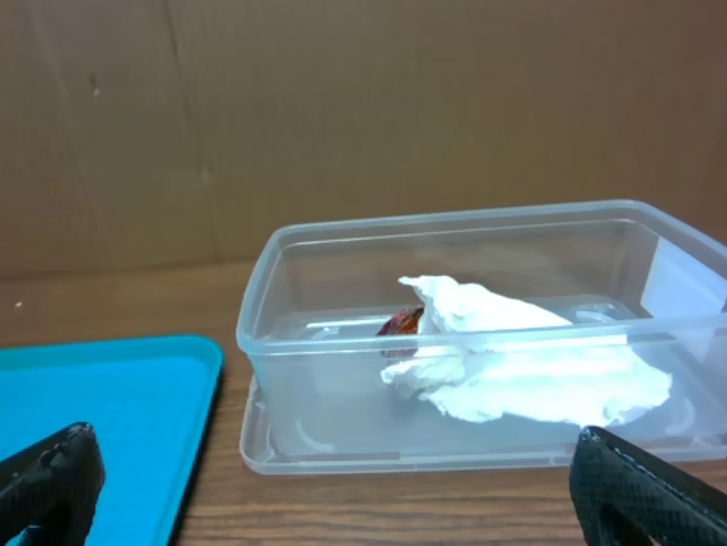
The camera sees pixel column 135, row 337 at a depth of 490 mm.
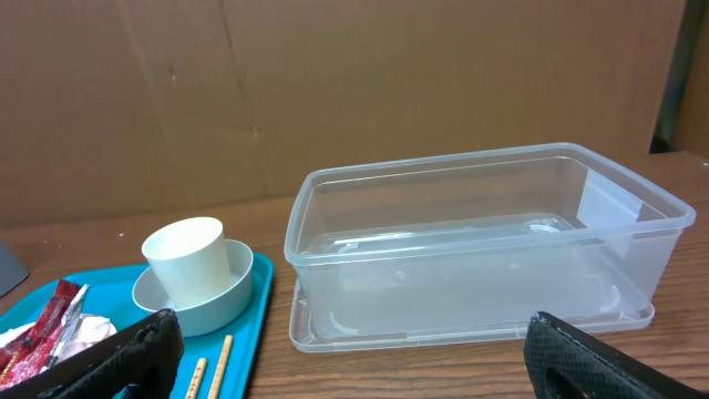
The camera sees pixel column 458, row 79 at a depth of 563 mm.
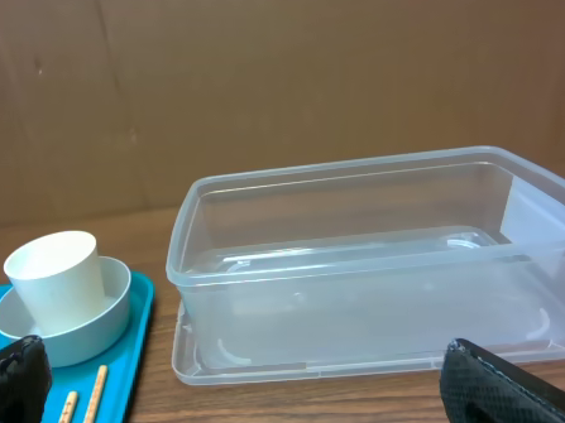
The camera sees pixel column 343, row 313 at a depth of 301 mm.
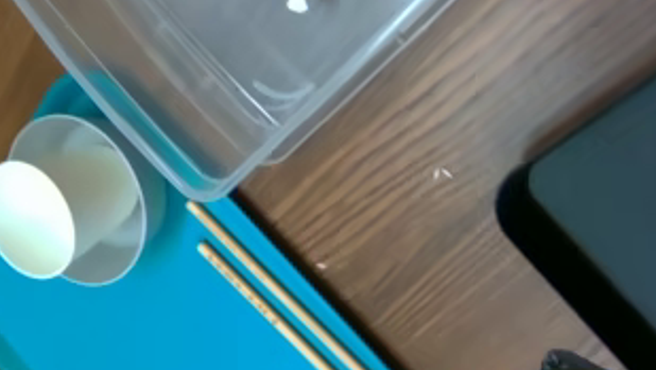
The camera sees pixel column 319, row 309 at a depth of 447 mm.
